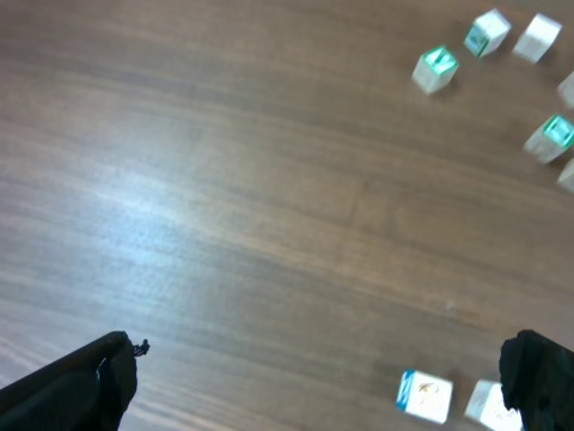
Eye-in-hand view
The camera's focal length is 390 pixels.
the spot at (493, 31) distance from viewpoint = 0.393 m.
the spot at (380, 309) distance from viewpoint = 0.328 m.
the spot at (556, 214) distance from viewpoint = 0.355 m.
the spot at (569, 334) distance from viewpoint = 0.317 m.
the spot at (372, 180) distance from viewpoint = 0.369 m.
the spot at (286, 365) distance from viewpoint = 0.315 m.
